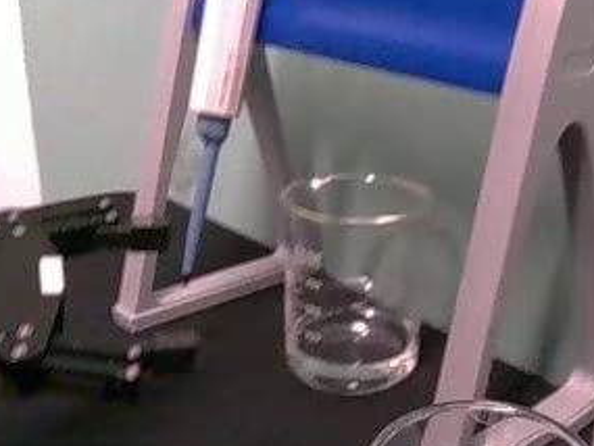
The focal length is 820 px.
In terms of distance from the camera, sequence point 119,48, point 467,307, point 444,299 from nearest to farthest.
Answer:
1. point 467,307
2. point 444,299
3. point 119,48

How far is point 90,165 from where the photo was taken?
0.998 meters

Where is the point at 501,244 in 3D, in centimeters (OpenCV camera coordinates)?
(9.2, 1.0, 36.1)

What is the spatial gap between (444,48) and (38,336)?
22.1cm

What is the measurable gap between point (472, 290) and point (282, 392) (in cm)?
17.7

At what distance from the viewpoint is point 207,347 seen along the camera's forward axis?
1.846ft

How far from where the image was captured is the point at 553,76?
13.72 inches

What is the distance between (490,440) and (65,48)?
899 mm

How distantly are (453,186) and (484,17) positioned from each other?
19.1cm

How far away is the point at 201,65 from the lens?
49.3 centimetres

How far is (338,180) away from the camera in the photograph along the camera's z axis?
0.545 meters

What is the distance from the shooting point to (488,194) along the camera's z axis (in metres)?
0.367

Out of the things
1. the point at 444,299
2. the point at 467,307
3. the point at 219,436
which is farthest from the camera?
the point at 444,299

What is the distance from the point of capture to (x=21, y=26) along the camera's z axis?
1.052 metres

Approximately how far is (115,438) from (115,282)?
211mm

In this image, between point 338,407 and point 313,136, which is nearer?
point 338,407

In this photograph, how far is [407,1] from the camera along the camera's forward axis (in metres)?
0.413

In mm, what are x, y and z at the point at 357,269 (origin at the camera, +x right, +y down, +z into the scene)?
(36, 27, 477)

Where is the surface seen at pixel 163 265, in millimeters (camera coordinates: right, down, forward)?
(-104, 34, 682)

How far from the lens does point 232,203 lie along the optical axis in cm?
76.5

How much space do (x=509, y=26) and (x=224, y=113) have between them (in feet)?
0.614

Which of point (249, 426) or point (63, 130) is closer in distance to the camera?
point (249, 426)
